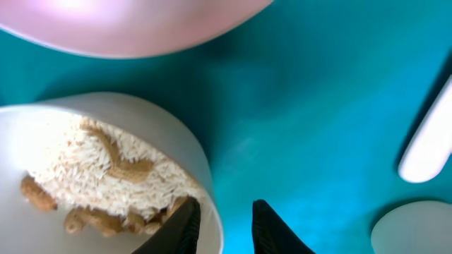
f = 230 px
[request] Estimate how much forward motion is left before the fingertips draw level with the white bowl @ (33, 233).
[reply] 14 mm
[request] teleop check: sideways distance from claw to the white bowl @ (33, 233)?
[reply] Left: 104 mm
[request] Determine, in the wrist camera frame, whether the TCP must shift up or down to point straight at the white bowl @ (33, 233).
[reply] Down
